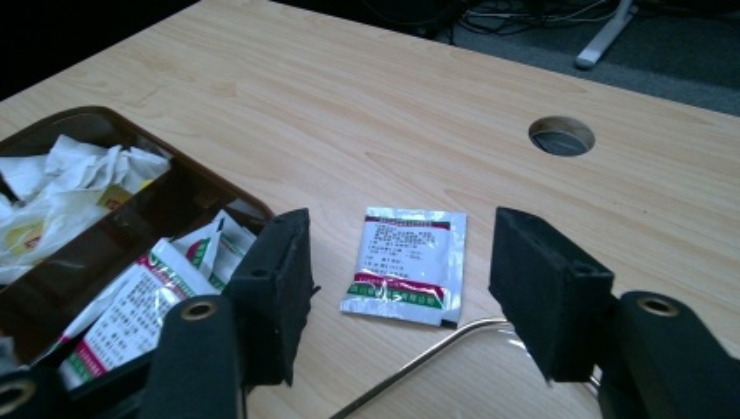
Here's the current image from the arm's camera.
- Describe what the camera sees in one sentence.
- A black two-jaw gripper is over a light wood table with a printed foil sachet between its jaws, a bent metal rod or wire nearby, and a dark brown divided tray of packets to the left.
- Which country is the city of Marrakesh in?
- Marrakesh is in Morocco.
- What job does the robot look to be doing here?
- Sorting or picking up sachets
- check: width of the sachet at (405, 264) < 14 cm?
- yes
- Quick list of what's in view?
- Gripper jaws, foil sachets, brown divided tray, white and yellow packets, bent metal rod or wire, wooden table, round hole in the table
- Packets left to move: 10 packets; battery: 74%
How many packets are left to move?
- 10 packets
